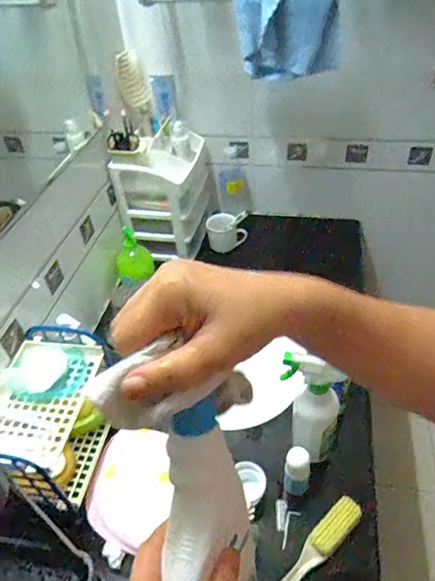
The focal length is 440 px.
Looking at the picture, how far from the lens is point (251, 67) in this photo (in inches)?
36.96

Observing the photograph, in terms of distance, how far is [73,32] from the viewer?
3.249 feet

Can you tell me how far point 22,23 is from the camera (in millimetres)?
1010

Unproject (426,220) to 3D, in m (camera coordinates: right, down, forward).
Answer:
(0.586, -0.196, 1.226)

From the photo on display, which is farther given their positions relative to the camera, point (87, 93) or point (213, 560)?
point (87, 93)

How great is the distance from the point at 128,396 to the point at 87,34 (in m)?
1.003

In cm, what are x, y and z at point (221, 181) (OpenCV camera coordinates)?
(1.3, -30.7, 124.5)

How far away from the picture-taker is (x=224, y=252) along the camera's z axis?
118.7cm

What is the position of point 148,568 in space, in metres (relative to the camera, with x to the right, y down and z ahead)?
(-0.044, 0.177, 0.287)

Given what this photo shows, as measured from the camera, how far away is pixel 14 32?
1039 millimetres

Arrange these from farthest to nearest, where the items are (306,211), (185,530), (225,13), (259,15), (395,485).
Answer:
(395,485), (306,211), (225,13), (259,15), (185,530)

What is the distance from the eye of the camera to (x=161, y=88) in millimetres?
1114

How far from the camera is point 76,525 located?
70.2cm

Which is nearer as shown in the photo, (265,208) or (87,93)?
(87,93)

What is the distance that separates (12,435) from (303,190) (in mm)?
930

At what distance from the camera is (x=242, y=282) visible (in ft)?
0.912

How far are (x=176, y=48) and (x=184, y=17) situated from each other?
108mm

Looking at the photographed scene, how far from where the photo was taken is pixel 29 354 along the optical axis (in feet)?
2.415

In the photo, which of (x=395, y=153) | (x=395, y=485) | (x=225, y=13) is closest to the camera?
(x=225, y=13)

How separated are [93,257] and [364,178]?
733mm

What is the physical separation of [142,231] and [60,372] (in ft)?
1.603

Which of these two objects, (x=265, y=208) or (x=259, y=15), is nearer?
(x=259, y=15)

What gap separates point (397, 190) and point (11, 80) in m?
1.048
